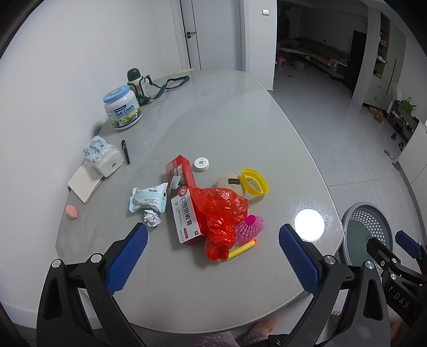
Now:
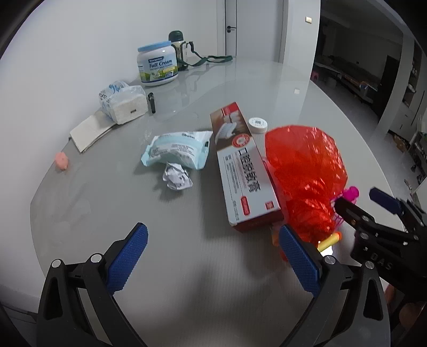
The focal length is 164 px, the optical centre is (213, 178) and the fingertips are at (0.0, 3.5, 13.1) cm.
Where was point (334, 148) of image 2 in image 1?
[230, 196]
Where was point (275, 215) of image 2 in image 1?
[201, 236]
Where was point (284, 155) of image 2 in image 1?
[199, 205]
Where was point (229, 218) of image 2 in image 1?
[179, 240]
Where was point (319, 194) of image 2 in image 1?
[219, 226]
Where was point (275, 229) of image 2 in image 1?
[206, 242]
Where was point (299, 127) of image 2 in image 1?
[204, 189]
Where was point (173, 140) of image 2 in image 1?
[144, 195]
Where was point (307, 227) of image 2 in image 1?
[215, 244]
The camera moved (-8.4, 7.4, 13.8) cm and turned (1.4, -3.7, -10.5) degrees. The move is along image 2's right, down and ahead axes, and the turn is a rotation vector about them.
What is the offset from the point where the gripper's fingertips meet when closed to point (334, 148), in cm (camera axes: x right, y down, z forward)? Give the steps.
Match in image 1: (230, 196)
Lens distortion: too large to triangulate
Depth ≈ 13.1 cm
Right of the camera ≈ 12.2 cm
Down from the camera ≈ -3.1 cm
Offset = (right, down, depth) − fingertips = (12.2, -3.1, 13.1) − (0.0, 3.5, 13.1) = (12.2, -6.6, 0.0) cm
Between the fingers? no
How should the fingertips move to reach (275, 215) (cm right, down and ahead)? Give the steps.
Match in image 1: (201, 236)
Lens distortion: too large to triangulate
Depth ≈ 15.0 cm
Right of the camera ≈ 6.0 cm
Down from the camera ≈ 3.6 cm
Offset = (right, down, depth) − fingertips = (6.0, 3.6, 15.0) − (0.0, 3.5, 13.1) = (6.0, 0.1, 1.9) cm
Between the fingers? no
